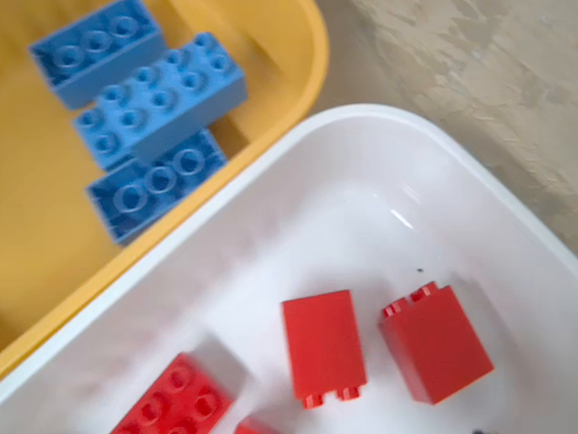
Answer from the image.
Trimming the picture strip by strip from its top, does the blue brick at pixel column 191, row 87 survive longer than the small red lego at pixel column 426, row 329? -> No.
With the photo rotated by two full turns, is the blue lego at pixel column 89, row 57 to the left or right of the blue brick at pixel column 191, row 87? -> Left.
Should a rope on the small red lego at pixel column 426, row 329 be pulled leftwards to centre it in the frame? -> Yes.
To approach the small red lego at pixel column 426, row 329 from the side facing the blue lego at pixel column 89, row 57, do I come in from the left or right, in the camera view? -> Left.
